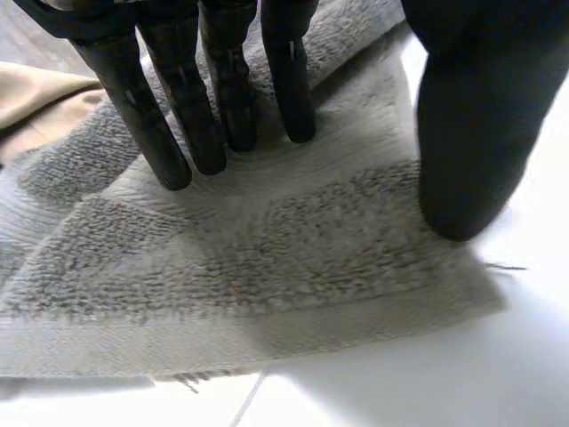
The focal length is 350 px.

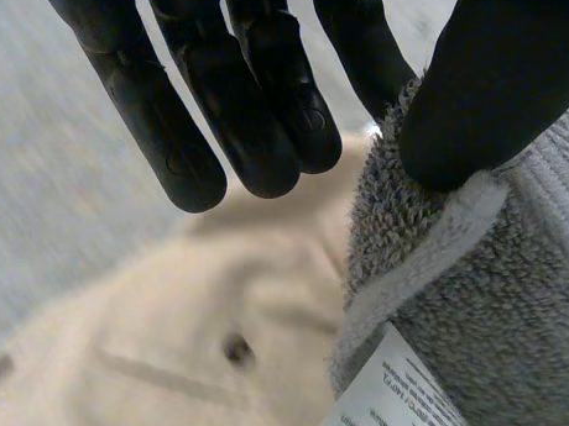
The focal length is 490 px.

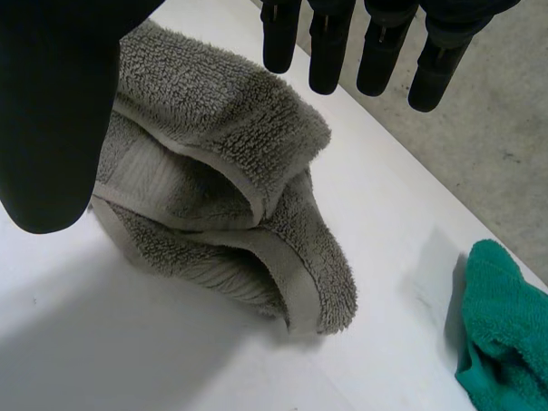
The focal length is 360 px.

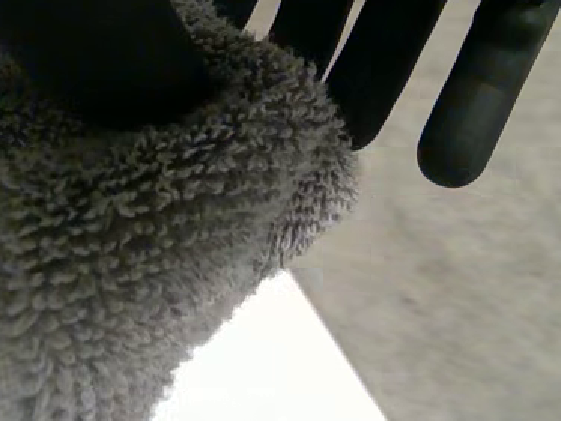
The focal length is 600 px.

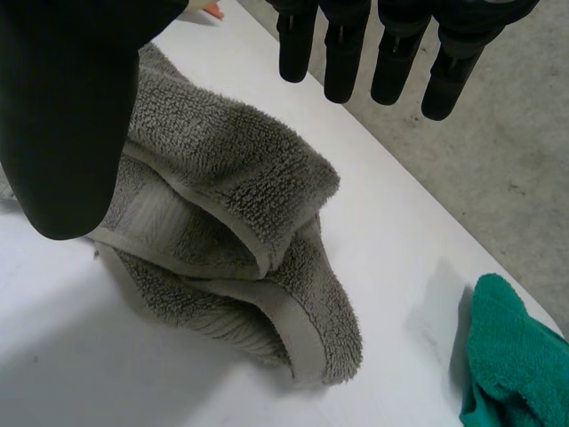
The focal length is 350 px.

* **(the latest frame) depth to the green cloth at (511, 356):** 28 cm
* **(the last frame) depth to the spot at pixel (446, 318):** 37 cm
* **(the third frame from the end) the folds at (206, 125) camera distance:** 19 cm
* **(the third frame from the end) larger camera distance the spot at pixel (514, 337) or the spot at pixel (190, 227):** the spot at pixel (514, 337)
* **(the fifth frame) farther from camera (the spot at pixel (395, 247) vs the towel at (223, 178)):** the spot at pixel (395, 247)
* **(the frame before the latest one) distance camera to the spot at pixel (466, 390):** 72 cm
